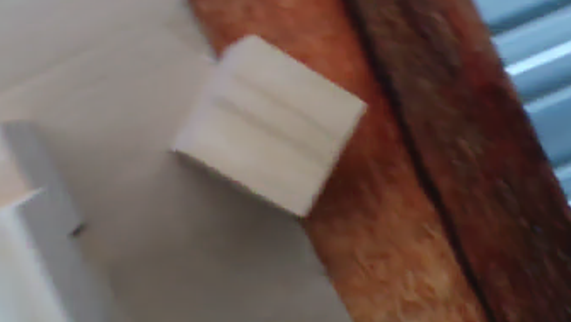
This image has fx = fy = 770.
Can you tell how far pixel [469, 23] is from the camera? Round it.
40 cm.
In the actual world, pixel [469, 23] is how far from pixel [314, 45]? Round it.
8 cm.
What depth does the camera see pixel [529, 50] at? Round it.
41 cm.
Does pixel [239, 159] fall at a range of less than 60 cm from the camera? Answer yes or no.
Yes.
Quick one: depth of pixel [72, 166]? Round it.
38 cm.
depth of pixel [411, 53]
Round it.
40 cm.
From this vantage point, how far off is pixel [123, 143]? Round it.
38 cm.
